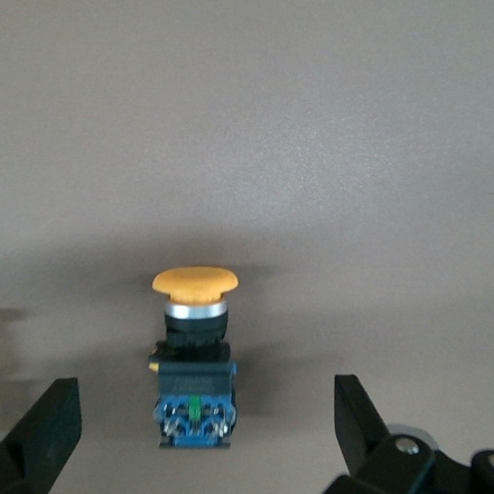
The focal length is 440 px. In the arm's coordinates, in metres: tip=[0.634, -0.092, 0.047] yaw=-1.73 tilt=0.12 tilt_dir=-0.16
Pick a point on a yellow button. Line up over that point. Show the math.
Yellow button: pixel (196, 359)
Where the gripper would land: (211, 359)
Gap right in the picture ≈ -0.007 m
Gap up in the picture ≈ 0.000 m
Picture right, in the arm's axes = (cos(yaw), sin(yaw)) = (cos(-1.73), sin(-1.73)) = (-0.159, -0.987)
Picture up, in the arm's axes = (-sin(yaw), cos(yaw)) = (0.987, -0.159)
Move = gap right × picture right + gap up × picture up = -0.007 × (-0.159, -0.987) + 0.000 × (0.987, -0.159) = (0.001, 0.007) m
Target = tip + move = (0.634, -0.092) + (0.001, 0.007) = (0.635, -0.085) m
Length of the move = √(0.001² + 0.007²) = 0.007 m
Lined up to begin with (within 0.02 m)? 0.007 < 0.02, so yes
